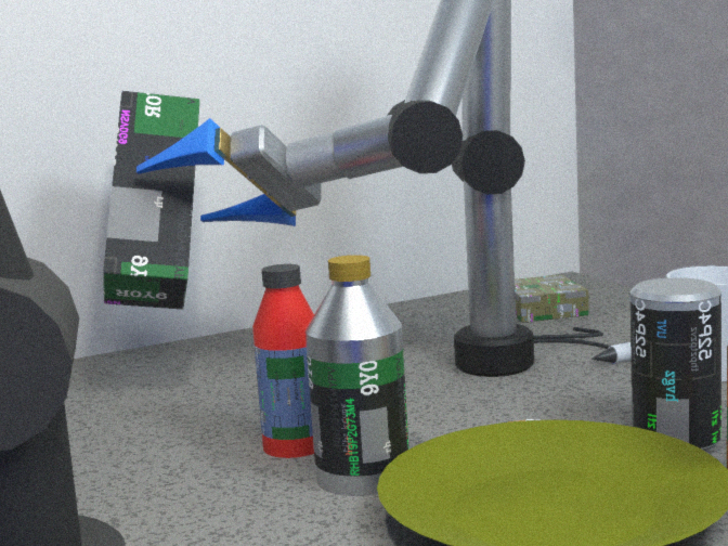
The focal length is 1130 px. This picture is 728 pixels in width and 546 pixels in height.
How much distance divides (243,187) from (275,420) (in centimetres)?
44.2

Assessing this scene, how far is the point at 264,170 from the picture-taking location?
95.8cm

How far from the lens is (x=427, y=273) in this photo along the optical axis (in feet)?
4.556

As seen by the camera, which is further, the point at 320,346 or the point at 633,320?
the point at 633,320

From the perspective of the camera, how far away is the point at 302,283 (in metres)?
1.318

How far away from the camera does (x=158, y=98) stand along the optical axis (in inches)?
40.99

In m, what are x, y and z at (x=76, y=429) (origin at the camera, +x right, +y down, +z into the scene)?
(-0.251, 0.136, 0.988)

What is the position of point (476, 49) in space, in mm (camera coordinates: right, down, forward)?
(95, -190, 962)

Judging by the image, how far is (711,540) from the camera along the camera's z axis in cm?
70.5

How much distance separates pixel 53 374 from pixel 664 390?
17.80 inches

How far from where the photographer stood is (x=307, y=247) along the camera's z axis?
131.3 cm

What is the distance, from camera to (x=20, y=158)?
1.159 metres

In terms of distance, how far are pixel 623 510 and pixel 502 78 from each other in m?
0.431

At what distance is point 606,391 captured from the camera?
99.8 centimetres

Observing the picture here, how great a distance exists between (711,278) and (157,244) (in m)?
0.504
